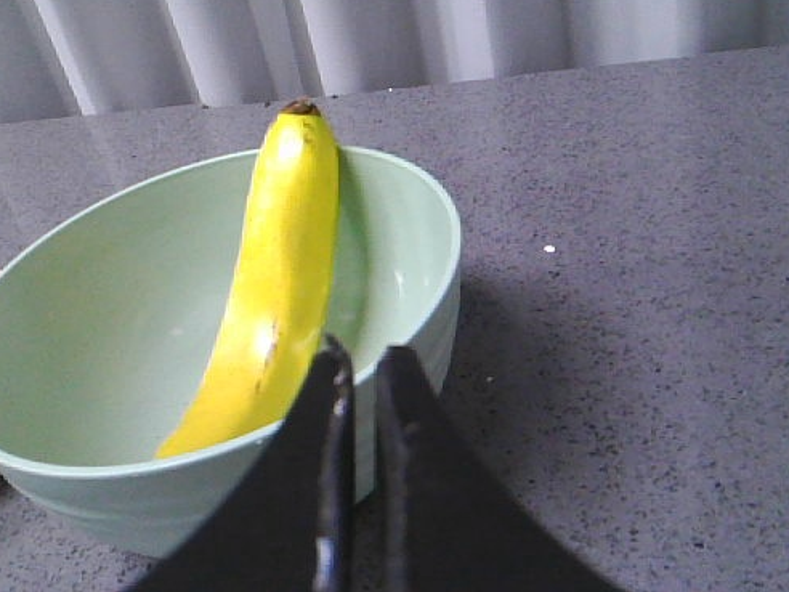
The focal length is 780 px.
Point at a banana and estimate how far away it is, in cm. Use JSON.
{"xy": [273, 320], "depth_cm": 33.2}
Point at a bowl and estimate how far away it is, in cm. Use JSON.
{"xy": [77, 360], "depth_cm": 35.0}
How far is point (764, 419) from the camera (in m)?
0.30
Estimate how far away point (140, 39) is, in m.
0.75
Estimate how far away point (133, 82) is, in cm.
77.7
